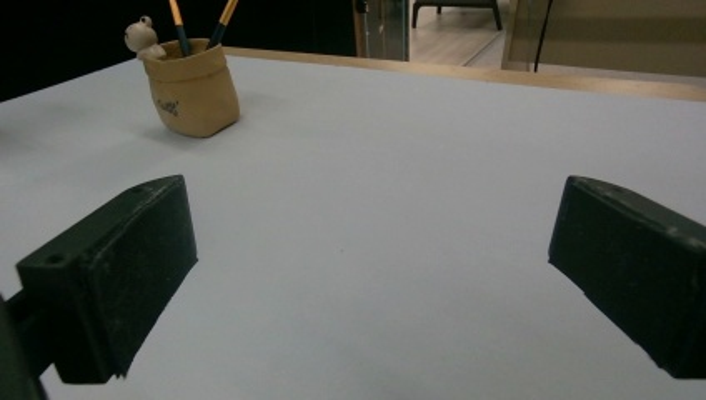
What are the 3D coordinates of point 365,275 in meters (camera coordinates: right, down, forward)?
(0.007, 0.041, 0.197)

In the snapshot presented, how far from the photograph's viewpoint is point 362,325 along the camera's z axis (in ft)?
0.57

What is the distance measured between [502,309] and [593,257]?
4.53 inches

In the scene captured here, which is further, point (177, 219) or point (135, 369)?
point (135, 369)

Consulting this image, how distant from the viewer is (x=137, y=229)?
0.227ft

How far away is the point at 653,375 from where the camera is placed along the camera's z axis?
139mm

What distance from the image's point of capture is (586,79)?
400mm

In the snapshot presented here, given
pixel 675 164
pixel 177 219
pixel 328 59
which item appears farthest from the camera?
pixel 328 59

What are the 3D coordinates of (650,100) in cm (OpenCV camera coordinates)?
(26.3, -8.7, 31.7)

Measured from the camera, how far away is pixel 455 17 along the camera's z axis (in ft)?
11.51

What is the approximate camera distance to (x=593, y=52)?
1232 millimetres

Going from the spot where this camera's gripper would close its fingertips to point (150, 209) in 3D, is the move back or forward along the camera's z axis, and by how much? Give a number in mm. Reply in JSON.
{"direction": "back", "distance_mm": 38}

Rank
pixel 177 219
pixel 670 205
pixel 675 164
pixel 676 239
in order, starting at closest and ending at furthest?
pixel 676 239 → pixel 177 219 → pixel 670 205 → pixel 675 164

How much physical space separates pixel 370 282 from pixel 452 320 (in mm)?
46

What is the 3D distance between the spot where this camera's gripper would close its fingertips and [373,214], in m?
0.13

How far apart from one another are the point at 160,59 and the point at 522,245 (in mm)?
343

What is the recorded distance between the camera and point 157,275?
0.07 meters

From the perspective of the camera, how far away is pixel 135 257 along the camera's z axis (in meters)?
0.07

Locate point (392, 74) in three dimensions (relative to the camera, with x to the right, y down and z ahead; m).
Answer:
(0.049, -0.155, 0.448)

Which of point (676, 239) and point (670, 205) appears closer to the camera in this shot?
point (676, 239)

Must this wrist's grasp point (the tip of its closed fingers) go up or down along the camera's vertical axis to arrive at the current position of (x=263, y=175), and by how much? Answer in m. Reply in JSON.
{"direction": "up", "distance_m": 0.025}

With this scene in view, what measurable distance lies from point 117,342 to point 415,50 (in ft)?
9.85

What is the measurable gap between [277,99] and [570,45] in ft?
4.16

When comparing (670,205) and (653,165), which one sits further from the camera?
(653,165)

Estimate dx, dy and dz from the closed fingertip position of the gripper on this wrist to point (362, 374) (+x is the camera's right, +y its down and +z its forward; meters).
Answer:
(-0.005, 0.068, 0.041)

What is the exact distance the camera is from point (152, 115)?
0.42 meters

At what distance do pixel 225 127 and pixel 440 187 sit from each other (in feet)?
0.76
